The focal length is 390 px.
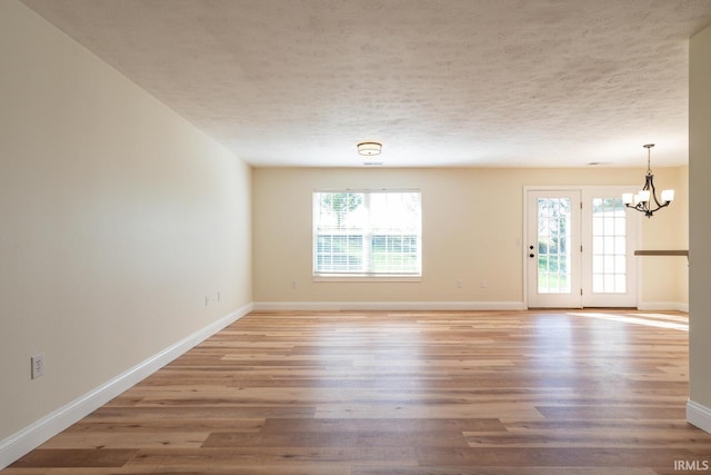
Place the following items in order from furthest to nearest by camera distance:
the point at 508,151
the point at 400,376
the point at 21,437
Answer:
the point at 508,151, the point at 400,376, the point at 21,437

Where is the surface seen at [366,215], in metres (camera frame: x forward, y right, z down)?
(6.66, 0.18, -0.38)

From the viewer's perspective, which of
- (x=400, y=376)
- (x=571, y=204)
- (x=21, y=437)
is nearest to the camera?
(x=21, y=437)

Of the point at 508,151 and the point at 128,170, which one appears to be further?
the point at 508,151

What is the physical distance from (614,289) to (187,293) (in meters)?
6.59

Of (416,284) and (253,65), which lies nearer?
(253,65)

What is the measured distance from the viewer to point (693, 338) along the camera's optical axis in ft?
7.68

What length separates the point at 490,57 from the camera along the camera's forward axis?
2631 millimetres

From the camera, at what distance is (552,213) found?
661cm

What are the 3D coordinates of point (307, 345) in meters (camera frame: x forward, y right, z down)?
(4.27, -0.52, 1.17)

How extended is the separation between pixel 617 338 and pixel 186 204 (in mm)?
4985

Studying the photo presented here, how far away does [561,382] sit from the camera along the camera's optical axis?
3113 millimetres

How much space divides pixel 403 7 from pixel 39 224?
90.3 inches

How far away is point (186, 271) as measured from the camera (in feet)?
13.3

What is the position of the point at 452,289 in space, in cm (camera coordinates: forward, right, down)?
(662, 163, 88)

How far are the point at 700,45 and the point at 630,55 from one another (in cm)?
38

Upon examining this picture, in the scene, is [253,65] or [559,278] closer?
[253,65]

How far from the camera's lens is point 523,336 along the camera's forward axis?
15.3 ft

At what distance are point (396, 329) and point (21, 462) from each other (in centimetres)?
375

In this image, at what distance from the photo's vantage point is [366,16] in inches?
84.8

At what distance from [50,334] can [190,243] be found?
1985 millimetres

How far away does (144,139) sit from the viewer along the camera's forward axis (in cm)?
330

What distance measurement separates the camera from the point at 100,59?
2.67 metres
